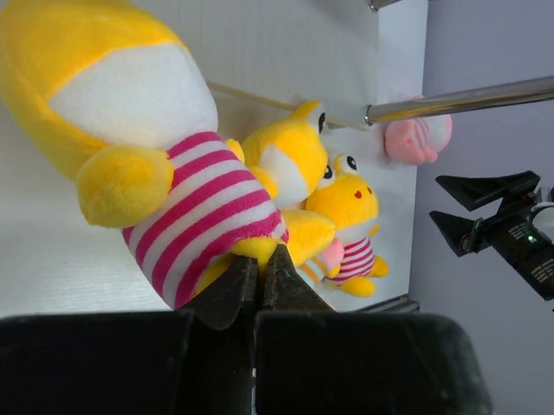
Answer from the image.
Measured from the camera, the farther of the point at (421, 71) and the point at (54, 31) is the point at (421, 71).
The camera sees the point at (99, 296) at a depth of 284 mm.
From where the picture was taken, the point at (402, 194) is about 725 mm away.
